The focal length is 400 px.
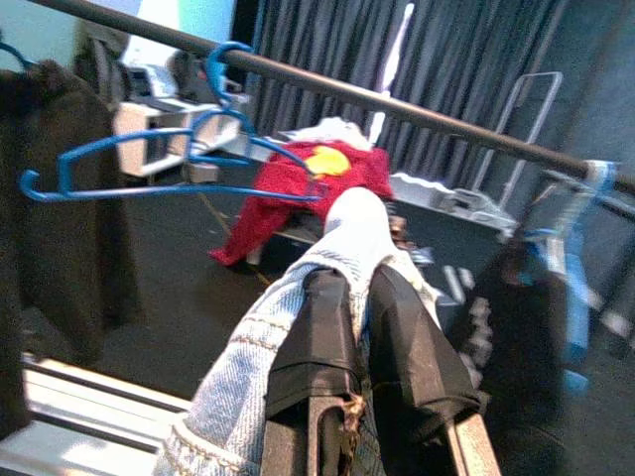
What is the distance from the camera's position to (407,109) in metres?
0.426

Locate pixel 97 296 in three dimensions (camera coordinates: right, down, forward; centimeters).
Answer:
(-35.3, 10.6, 65.1)

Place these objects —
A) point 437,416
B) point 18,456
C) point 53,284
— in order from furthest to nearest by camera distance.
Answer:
point 18,456 > point 53,284 > point 437,416

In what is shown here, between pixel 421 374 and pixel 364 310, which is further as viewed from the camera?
pixel 364 310

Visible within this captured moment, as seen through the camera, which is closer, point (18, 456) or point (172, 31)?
point (172, 31)

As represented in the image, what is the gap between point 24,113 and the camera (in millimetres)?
465

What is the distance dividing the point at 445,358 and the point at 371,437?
2.6 cm

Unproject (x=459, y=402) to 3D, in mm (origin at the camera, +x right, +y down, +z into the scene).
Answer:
(23, 27, 64)

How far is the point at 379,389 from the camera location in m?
0.075

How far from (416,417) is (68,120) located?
58.5 cm

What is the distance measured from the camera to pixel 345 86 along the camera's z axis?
0.425 meters

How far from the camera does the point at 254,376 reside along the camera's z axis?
8.7 cm

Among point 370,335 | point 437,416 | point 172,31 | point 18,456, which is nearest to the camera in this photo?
point 437,416

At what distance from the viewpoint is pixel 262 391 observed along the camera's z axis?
0.085 meters

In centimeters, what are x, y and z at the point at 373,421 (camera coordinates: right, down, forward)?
(1.2, 4.0, 8.4)

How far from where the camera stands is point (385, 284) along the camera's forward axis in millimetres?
90

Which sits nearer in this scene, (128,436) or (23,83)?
(23,83)

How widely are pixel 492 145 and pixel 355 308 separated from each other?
39.0 cm

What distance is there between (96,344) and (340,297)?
0.698m

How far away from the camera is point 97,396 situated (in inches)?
37.84

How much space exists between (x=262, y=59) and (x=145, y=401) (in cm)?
89.1

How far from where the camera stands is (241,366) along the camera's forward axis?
90 mm

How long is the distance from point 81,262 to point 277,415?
0.634 m
